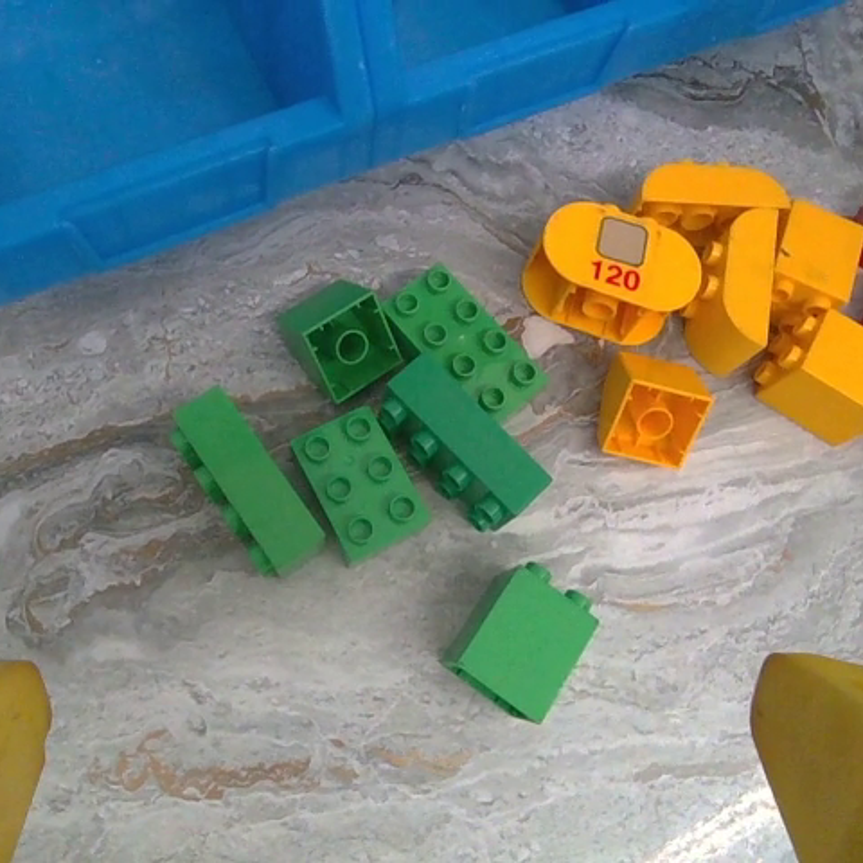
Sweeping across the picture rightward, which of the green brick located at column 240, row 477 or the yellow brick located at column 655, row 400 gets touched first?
the green brick
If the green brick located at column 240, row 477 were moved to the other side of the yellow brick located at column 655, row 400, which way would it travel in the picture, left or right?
right
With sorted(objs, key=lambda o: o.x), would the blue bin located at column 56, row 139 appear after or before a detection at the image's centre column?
before
